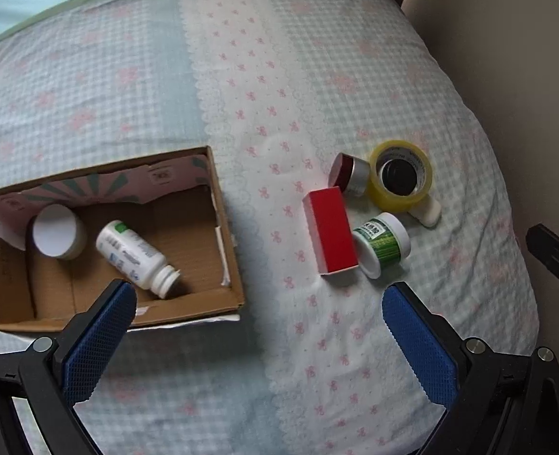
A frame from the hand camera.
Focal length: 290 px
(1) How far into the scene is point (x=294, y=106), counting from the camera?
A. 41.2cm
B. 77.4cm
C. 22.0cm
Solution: A. 41.2cm
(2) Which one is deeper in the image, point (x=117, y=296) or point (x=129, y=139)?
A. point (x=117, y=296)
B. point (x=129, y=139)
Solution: B. point (x=129, y=139)
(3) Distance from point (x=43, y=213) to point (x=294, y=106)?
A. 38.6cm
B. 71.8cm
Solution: A. 38.6cm
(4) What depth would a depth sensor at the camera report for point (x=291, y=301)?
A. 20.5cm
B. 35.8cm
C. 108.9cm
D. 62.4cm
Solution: B. 35.8cm
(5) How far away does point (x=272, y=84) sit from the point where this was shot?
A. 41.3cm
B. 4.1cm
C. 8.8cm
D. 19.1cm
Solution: A. 41.3cm
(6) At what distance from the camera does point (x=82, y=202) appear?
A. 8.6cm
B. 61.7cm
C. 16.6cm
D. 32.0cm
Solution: D. 32.0cm
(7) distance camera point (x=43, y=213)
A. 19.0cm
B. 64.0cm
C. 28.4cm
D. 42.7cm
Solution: C. 28.4cm
